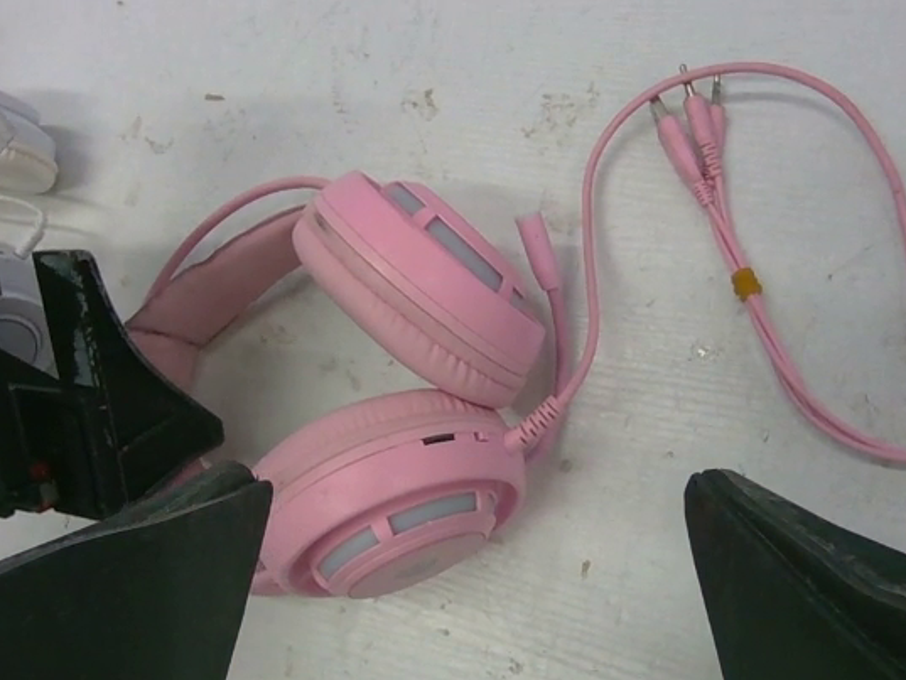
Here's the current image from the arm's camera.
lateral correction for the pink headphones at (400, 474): left
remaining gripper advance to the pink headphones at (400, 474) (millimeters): 49
